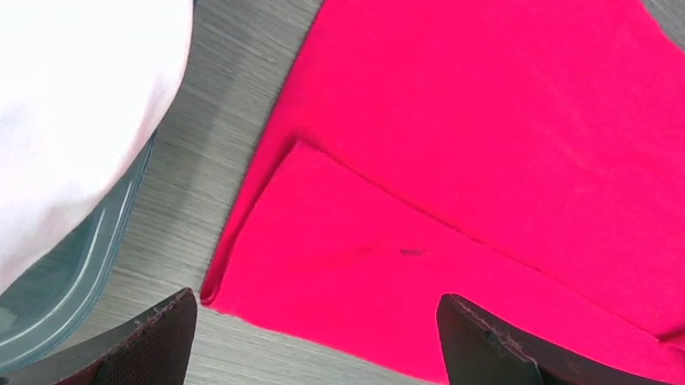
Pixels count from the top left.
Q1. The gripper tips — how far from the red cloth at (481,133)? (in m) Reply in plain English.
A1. Distance from the fingertips to the red cloth at (481,133): 0.218 meters.

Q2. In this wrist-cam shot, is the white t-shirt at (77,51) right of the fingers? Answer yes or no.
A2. No.

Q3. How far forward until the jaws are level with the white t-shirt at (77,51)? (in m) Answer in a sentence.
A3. In the gripper's forward direction, the gap from the tips to the white t-shirt at (77,51) measures 0.068 meters.

